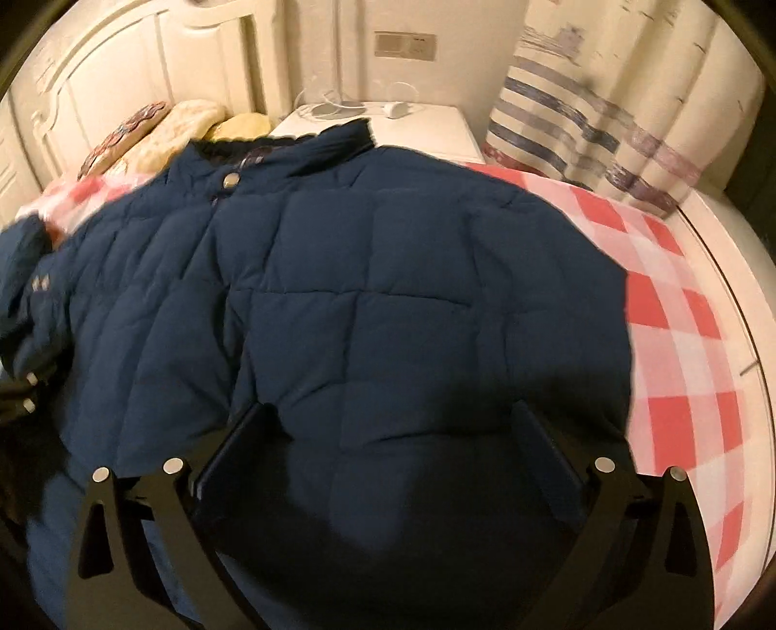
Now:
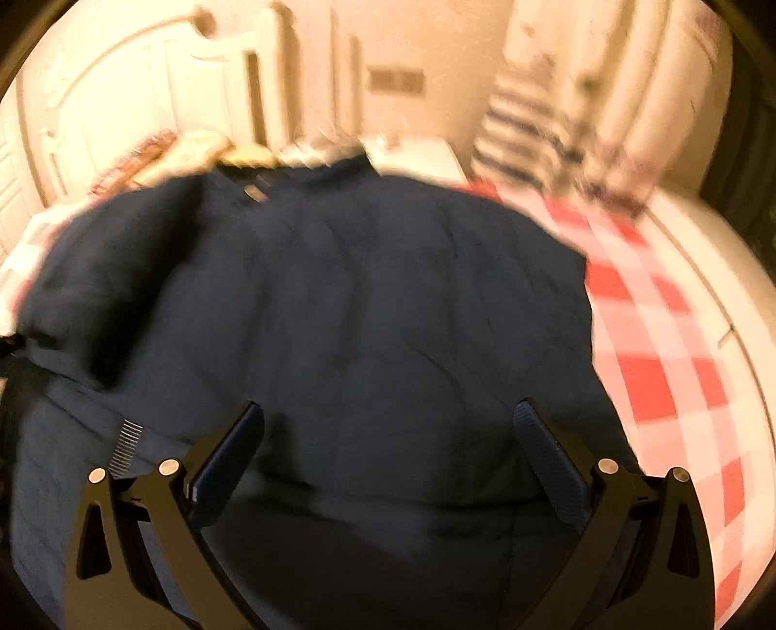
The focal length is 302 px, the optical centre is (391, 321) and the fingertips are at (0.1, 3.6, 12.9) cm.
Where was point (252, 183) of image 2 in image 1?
[235, 170]
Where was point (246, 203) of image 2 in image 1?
[226, 196]
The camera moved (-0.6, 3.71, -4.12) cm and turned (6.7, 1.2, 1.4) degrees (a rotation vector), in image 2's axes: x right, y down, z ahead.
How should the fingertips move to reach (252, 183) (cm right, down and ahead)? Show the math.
Same point in image 1: (235, 170)
Lens distortion: too large to triangulate
Estimated depth: about 23.6 cm
Right of the camera: about -12.7 cm
Down from the camera: about -12.7 cm
Offset = (right, down, depth) - fingertips = (-12.7, -12.7, 23.6) - (0.1, 3.6, 12.9) = (-12.8, -16.3, 10.7) cm
Between the fingers? no
